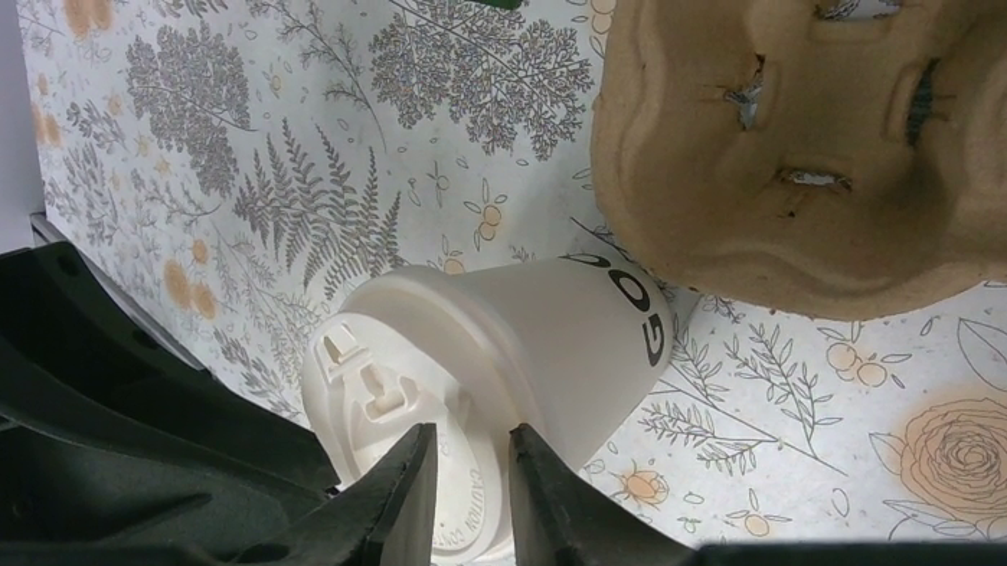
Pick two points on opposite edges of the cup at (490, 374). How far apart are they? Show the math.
True size ≈ 8.0 cm
Endpoints: (378, 278), (588, 458)
Apparent size = √((588 - 378)² + (458 - 278)²) = 277 px
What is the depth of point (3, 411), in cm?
14.6
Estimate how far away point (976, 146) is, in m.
0.133
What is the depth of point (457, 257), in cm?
30.1
